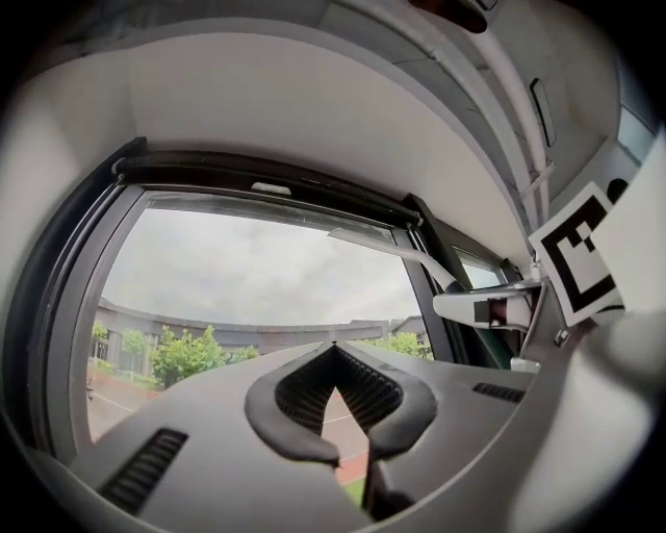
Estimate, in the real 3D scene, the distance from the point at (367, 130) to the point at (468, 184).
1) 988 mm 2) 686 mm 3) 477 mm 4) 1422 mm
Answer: 3
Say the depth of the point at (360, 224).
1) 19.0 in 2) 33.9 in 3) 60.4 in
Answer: 1
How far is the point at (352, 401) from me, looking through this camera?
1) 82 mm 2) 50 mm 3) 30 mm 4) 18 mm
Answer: 1
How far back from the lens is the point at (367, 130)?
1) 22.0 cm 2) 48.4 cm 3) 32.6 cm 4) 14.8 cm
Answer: 3
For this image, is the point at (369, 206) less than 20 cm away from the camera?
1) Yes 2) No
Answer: 2
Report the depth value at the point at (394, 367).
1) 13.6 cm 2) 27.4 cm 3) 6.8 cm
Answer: 3
